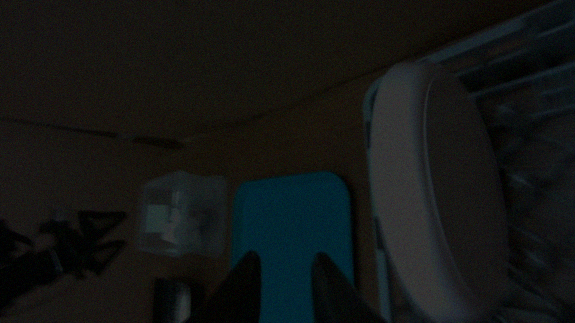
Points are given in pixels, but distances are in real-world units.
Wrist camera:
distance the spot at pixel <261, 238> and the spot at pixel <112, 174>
roughly 806 mm
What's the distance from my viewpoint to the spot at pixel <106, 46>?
roughly 366 mm
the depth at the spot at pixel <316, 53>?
roughly 383 mm
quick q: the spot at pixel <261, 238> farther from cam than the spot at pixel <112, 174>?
no
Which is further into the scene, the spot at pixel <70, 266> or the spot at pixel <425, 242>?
the spot at pixel <70, 266>
